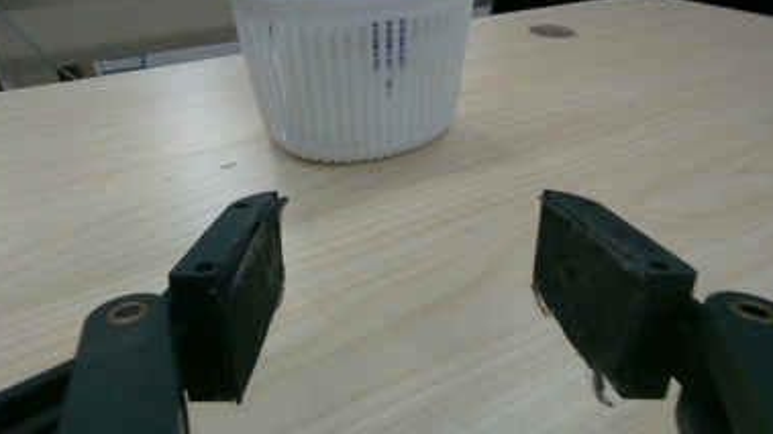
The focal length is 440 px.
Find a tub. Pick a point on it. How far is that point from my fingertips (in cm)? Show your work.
Where the fingertips would meet: pixel (412, 219), depth ≈ 11.4 cm
Tub: pixel (351, 72), depth ≈ 22.1 cm
Ahead = object depth − fingertip depth = 22.1 − 11.4 = 10.7 cm
Right of the fingertips ≈ -2.1 cm
Down from the fingertips ≈ -6.6 cm
Straight-line distance = √(ahead² + right² + down²) = √(10.7² + (-2.1)² + (-6.6)²) = 12.7 cm
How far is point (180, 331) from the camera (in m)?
0.069
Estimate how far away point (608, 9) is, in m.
0.580
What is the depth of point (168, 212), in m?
0.222
